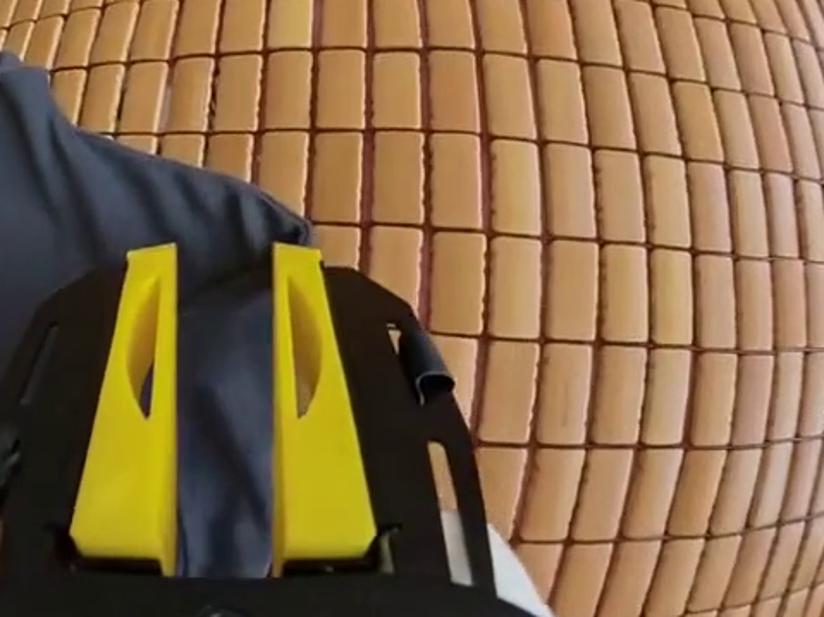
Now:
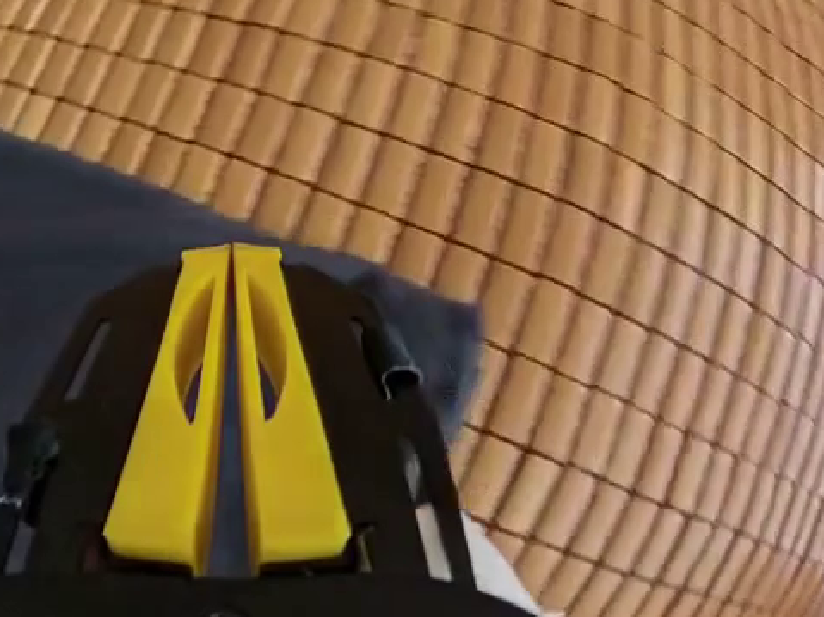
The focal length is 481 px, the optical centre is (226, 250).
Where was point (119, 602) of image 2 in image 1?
on the gripper
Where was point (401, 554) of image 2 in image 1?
on the gripper
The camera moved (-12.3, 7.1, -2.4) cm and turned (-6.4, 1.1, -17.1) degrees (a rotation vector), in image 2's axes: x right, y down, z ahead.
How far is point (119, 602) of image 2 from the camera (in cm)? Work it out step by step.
Match in image 1: it moves with the camera, so can't triangulate
Estimated depth: about 4.5 cm
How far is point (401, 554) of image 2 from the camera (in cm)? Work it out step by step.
Match in image 1: it moves with the camera, so can't triangulate
Estimated depth: about 5.5 cm
